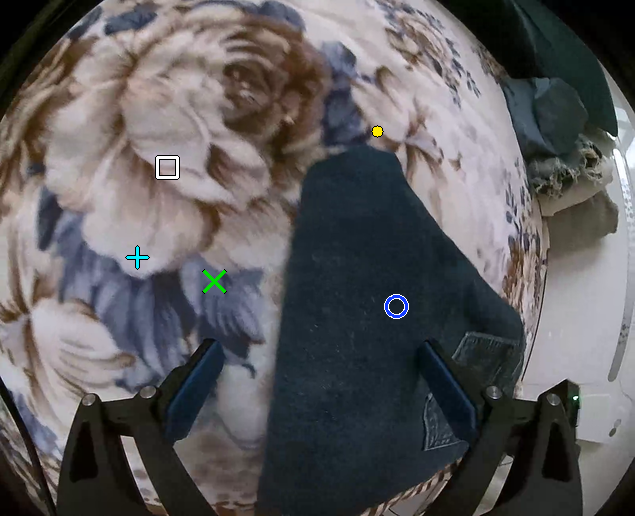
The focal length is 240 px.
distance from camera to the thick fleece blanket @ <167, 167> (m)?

About 0.096 meters.

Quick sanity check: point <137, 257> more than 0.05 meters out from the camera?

Yep.

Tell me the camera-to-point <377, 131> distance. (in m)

It's about 0.152 meters away.

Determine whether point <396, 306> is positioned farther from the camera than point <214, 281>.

Yep.

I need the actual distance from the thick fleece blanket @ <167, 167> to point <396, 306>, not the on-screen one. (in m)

Estimated: 0.148 meters.

